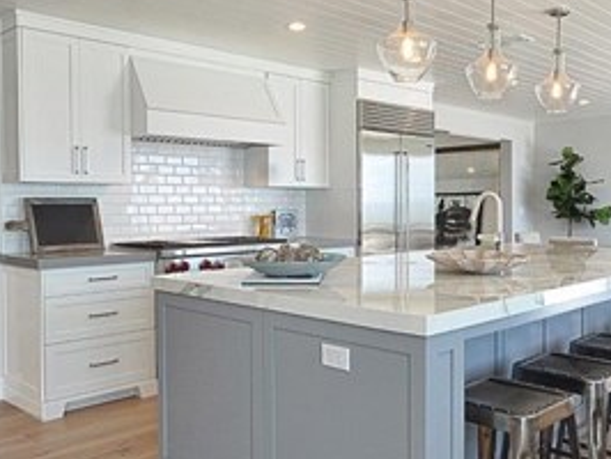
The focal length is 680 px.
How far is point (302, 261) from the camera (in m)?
2.60
